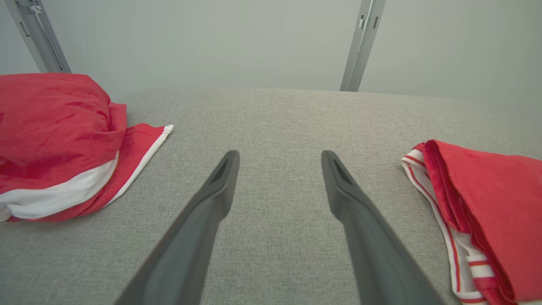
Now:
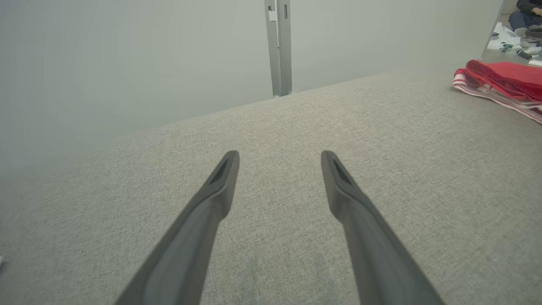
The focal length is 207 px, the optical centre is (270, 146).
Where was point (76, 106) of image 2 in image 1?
[188, 57]
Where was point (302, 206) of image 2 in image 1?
[356, 155]
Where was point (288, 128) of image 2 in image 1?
[355, 112]
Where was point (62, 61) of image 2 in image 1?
[191, 21]
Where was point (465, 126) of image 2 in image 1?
[499, 151]
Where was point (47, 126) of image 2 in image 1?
[163, 66]
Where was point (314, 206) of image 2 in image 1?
[364, 157]
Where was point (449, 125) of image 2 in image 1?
[486, 146]
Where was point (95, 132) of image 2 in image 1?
[193, 81]
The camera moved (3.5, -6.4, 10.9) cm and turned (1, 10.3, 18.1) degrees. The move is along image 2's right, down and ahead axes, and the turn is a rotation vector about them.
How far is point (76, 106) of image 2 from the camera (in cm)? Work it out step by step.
Match in image 1: (188, 57)
Lens distortion: too large to triangulate
Depth ≈ 51.8 cm
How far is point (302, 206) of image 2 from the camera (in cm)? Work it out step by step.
Match in image 1: (356, 155)
Lens distortion: small
Corrected for the turn = (356, 155) rotated by (-1, -10.3, -18.1) degrees = (315, 138)
Disparity in y = 138 − 206 = -68 px
Pixels from centre = 138 − 146 = -8 px
Depth = (focal length × move down − pixels from centre × move ahead) / disparity = (207 × (-6.4) − (-8) × 10.9) / (-68) = (-1324.8 − (-87.2)) / (-68) = -1237.6 / (-68) = 18.2 cm
